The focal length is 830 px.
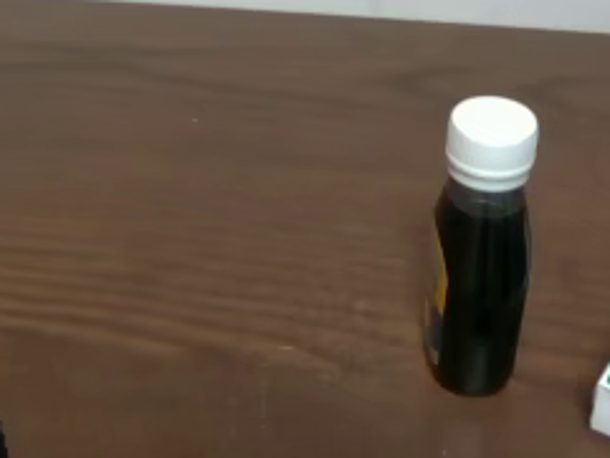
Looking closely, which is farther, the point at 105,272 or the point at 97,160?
the point at 97,160

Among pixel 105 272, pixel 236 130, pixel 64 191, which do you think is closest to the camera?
pixel 105 272

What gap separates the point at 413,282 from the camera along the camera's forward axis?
14.61 inches

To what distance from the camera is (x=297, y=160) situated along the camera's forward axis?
0.453 m

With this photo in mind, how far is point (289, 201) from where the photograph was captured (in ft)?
1.385

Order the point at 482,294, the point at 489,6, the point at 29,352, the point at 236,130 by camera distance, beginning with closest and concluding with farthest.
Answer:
1. the point at 482,294
2. the point at 29,352
3. the point at 236,130
4. the point at 489,6

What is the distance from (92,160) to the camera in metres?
0.458

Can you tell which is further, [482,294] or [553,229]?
[553,229]

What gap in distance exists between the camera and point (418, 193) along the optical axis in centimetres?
42.5

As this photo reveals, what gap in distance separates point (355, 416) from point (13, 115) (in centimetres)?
30.2

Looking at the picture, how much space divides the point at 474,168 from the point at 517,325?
7.2 centimetres

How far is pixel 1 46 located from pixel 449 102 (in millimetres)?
311

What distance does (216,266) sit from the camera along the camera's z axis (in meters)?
0.384

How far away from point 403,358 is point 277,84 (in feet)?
0.805

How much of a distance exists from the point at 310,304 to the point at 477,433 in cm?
9.4

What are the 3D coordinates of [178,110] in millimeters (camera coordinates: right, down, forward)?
(-75, -72, 500)

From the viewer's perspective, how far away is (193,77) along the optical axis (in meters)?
0.533

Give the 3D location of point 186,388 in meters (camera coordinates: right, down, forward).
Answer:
(-0.045, 0.060, 0.326)

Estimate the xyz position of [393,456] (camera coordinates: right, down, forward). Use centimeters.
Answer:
(3.2, 8.0, 29.8)

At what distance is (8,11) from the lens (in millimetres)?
626

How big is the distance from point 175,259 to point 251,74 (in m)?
0.188

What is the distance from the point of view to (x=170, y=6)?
631 mm

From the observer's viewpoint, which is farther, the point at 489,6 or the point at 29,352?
the point at 489,6
